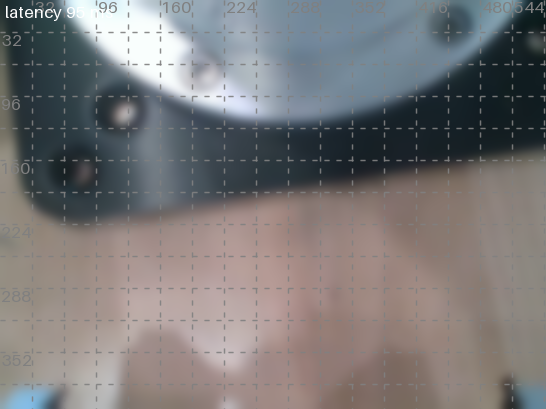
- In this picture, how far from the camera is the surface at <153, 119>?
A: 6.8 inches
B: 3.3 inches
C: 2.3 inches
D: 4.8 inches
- A
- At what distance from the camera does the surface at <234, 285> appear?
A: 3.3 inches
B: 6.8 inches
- B
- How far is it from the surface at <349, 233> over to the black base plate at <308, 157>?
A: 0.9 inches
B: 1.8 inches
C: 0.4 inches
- A
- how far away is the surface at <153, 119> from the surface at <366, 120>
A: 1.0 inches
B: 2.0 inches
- B
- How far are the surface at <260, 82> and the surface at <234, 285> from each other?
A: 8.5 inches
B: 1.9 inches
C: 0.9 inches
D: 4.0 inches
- B
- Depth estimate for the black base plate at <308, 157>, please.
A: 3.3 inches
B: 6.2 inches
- B
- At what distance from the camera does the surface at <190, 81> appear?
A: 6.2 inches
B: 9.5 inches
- A
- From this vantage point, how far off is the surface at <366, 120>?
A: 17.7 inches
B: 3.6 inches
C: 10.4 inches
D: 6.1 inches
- D
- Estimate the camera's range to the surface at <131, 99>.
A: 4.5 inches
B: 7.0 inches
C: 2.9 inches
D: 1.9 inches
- B
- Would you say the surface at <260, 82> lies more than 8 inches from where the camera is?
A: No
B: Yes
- A
